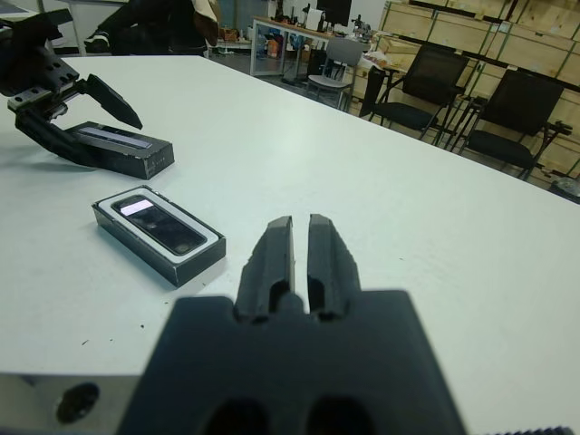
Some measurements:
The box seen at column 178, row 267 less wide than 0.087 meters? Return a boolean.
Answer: True
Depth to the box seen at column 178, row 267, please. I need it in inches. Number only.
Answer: 7.5
